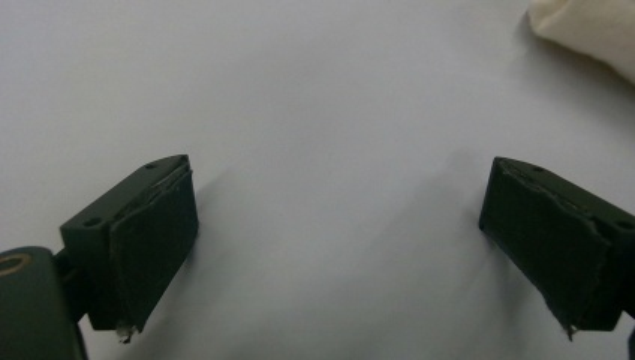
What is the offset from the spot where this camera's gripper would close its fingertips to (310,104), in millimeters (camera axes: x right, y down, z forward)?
(-13, -33, 3)

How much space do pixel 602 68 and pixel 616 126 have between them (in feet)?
0.098

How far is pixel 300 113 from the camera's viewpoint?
11.4 centimetres

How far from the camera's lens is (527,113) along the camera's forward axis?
0.353 feet

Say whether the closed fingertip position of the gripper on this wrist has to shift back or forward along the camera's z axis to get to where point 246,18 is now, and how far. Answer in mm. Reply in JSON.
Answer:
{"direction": "forward", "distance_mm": 22}

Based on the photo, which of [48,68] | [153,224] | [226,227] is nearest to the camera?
[153,224]

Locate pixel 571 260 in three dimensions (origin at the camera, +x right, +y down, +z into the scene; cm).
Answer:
(4.8, 1.5, 6.0)

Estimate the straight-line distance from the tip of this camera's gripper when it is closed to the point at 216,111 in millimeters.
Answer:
55

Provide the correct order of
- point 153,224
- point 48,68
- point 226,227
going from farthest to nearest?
point 48,68
point 226,227
point 153,224

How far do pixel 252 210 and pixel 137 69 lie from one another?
7.4 centimetres

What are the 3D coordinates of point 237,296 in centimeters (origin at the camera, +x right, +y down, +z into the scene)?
(-2.2, 3.2, 8.9)

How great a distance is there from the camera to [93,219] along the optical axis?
5.7 centimetres

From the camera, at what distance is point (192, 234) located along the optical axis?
3.35 inches

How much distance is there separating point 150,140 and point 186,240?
0.149 feet

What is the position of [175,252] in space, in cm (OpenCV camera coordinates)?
(-3.3, 1.7, 7.7)

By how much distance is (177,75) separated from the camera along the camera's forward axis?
0.395ft

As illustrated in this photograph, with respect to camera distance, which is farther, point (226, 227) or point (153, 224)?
point (226, 227)

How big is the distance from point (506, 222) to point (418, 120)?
0.044m

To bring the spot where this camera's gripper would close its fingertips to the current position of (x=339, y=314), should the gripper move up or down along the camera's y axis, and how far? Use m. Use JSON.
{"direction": "down", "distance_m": 0.030}

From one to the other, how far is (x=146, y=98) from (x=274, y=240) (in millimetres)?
71

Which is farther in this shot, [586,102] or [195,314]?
[586,102]

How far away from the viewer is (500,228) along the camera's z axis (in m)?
0.080

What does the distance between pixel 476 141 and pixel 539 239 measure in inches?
1.68

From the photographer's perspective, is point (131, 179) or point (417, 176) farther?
point (417, 176)

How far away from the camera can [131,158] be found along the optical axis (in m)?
0.106

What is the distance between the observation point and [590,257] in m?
0.056

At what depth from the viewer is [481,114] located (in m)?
0.107
